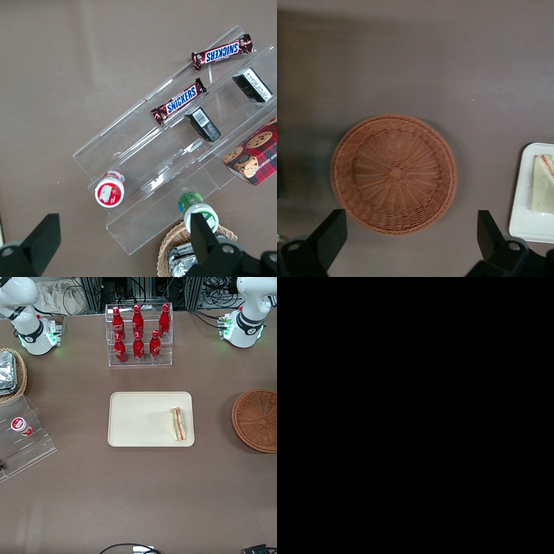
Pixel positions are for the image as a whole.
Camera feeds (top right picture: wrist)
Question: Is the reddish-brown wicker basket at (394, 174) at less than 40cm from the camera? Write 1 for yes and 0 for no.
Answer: 0

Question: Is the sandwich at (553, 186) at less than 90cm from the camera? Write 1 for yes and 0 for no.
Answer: 1

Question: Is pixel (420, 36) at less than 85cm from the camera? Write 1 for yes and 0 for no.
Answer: 1

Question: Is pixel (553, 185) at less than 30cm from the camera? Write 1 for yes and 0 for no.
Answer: 0

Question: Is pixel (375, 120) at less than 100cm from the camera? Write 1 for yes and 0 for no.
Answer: 1

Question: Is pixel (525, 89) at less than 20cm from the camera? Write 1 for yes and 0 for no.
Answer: 0

